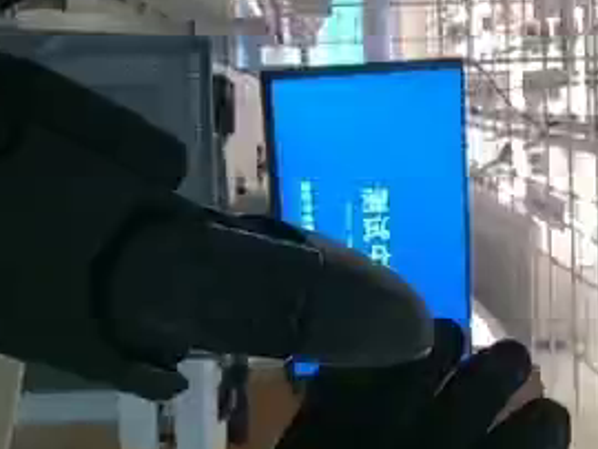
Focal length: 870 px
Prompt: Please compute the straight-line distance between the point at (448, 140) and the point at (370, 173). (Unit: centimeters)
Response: Around 14.4 centimeters.

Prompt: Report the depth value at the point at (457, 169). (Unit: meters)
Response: Around 1.477 meters.

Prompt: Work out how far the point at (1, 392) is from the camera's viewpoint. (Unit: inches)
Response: Around 17.1 inches.

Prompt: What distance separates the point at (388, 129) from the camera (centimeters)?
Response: Around 145.3 centimeters.

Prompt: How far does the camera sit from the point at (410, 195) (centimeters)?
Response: Around 148.2 centimeters.

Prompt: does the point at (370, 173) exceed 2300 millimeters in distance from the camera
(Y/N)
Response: N.

